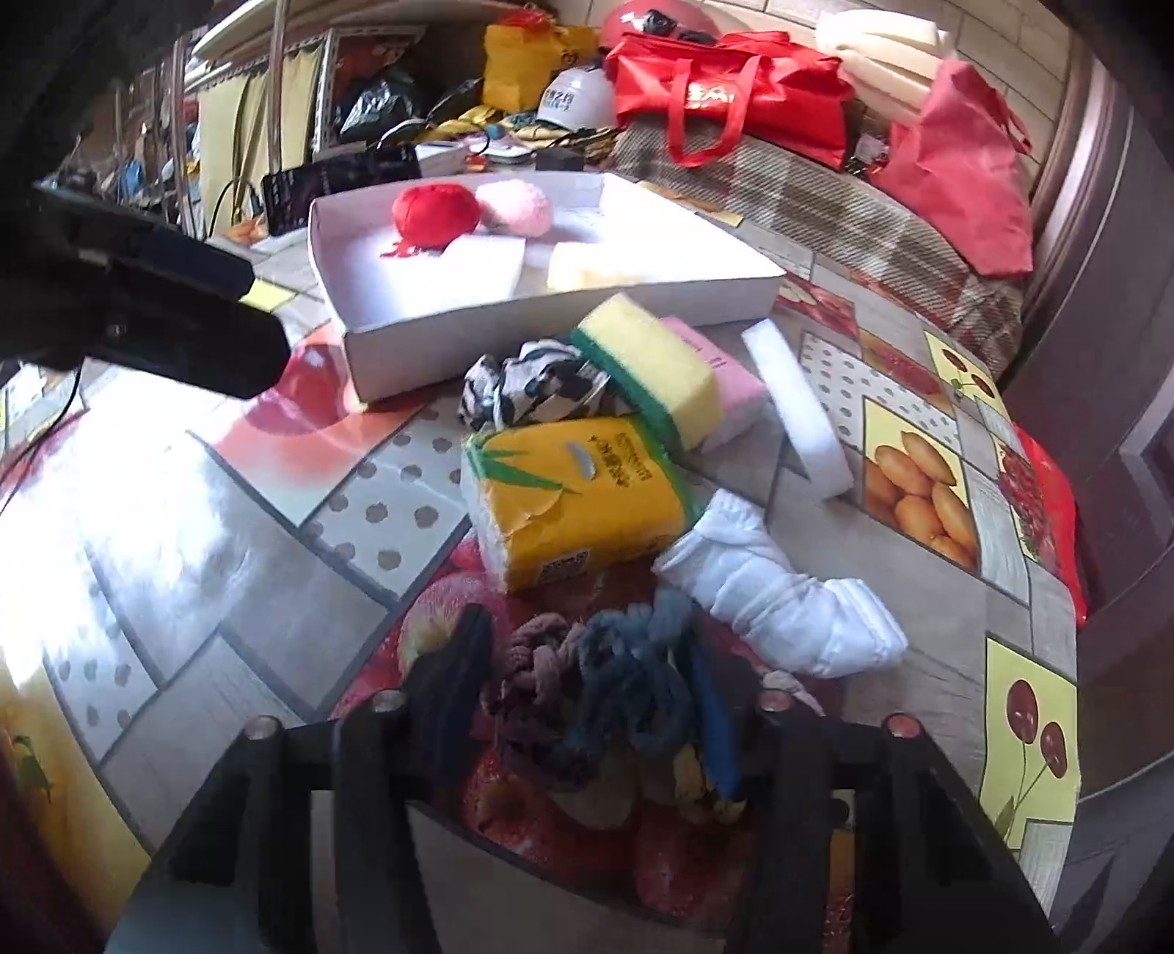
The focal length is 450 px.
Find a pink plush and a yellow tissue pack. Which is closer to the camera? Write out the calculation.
Pink plush: at (515, 207), depth ~ 29.2 cm
Yellow tissue pack: at (564, 498), depth ~ 14.3 cm
Compare the depths: 14.3 < 29.2
Closer: yellow tissue pack
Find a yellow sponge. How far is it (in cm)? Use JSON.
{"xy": [658, 372], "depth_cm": 15.6}
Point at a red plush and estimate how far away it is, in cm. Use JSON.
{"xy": [434, 213], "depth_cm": 26.1}
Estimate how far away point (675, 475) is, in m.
0.16
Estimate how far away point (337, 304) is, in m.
0.24
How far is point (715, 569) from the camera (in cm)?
13.9
